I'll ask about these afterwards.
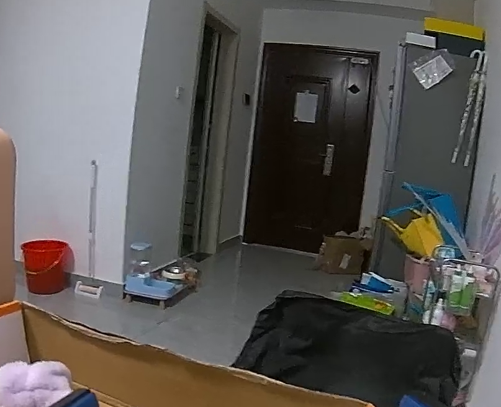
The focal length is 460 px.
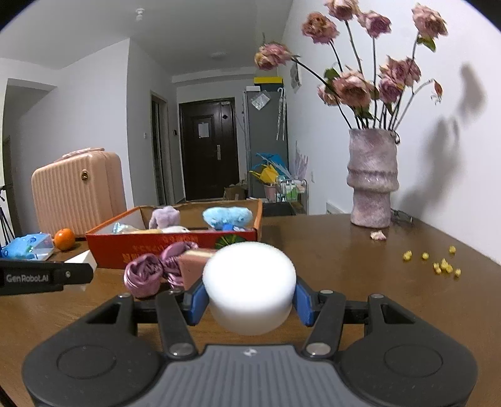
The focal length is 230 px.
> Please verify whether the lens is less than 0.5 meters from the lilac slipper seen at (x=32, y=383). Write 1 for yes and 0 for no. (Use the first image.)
1
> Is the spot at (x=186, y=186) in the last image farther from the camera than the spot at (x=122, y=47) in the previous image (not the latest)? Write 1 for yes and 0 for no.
1
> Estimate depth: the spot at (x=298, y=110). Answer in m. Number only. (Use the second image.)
2.10
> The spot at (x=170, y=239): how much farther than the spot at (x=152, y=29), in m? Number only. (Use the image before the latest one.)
0.69
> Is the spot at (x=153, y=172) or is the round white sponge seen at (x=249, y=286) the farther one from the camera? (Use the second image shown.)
spot at (x=153, y=172)
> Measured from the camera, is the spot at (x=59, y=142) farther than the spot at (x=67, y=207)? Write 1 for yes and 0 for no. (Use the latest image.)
1
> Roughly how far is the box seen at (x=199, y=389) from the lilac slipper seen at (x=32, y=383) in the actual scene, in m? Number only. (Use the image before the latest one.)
0.13
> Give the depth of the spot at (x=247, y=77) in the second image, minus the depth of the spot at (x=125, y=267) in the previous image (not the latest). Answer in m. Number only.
1.22
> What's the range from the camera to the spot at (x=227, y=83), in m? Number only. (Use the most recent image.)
4.16
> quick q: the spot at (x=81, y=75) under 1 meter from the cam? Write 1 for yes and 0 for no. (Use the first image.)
0
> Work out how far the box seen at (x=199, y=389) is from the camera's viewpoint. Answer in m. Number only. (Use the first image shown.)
0.33
